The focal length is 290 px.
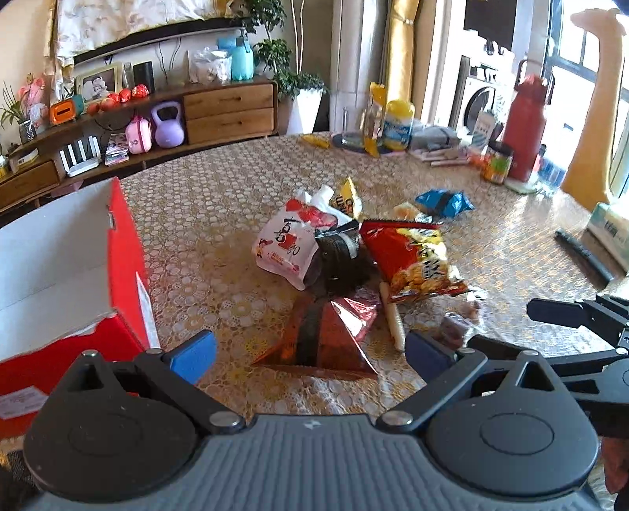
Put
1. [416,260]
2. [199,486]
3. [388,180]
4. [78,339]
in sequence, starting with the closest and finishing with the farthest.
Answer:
1. [199,486]
2. [78,339]
3. [416,260]
4. [388,180]

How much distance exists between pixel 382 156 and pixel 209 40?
1578mm

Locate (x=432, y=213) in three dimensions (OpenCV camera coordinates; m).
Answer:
(0.185, -0.074, 0.420)

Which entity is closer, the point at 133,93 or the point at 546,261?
the point at 546,261

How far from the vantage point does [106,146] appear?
4.524ft

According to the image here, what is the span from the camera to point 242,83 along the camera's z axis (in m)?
1.351

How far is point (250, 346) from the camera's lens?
25.0cm

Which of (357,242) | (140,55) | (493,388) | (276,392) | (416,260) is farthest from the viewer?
(140,55)

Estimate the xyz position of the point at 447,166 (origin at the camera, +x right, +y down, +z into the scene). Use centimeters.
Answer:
(29.9, -21.1, 57.4)

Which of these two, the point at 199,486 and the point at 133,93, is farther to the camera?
the point at 133,93

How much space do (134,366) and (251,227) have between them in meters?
0.304

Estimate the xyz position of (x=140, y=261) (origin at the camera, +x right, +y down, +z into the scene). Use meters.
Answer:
(-0.193, -0.001, 0.292)

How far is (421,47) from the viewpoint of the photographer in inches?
50.47

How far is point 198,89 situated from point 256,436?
166.8 cm

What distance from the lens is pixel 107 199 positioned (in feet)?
0.891

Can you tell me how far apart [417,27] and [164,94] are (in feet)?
4.907

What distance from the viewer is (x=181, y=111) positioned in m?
1.342

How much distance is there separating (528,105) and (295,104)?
1328 millimetres

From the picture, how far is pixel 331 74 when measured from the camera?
1.563 meters

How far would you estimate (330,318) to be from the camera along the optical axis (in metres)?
0.204

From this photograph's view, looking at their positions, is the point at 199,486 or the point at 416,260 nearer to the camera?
the point at 199,486

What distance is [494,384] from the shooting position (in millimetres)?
77

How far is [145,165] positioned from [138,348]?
1800mm
